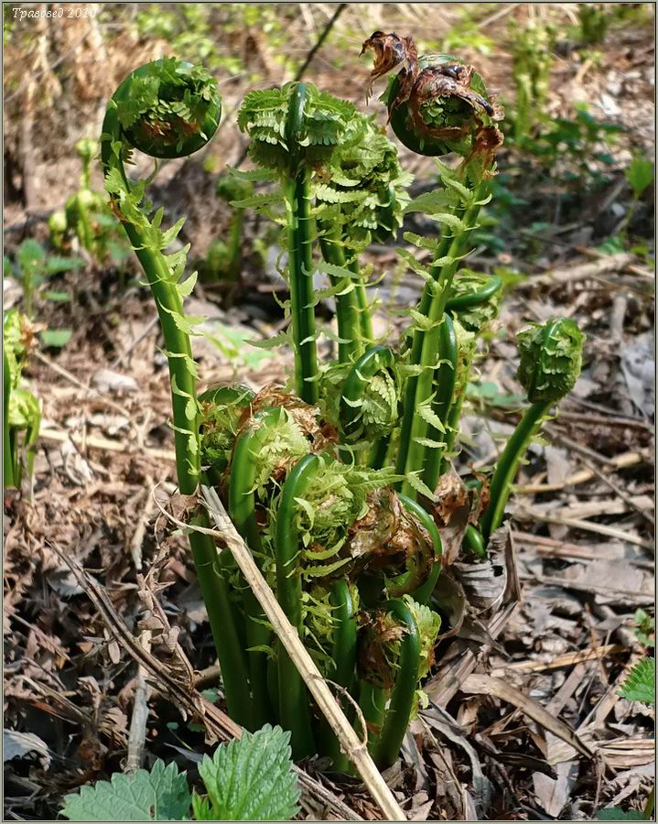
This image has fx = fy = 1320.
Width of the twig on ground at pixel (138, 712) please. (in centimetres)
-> 0.6 cm
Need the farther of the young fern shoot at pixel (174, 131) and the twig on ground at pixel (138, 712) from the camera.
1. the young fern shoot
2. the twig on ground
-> 2.
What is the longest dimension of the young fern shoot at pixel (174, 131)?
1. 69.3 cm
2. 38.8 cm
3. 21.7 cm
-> 3.
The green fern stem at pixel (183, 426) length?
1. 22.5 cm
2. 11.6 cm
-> 1.
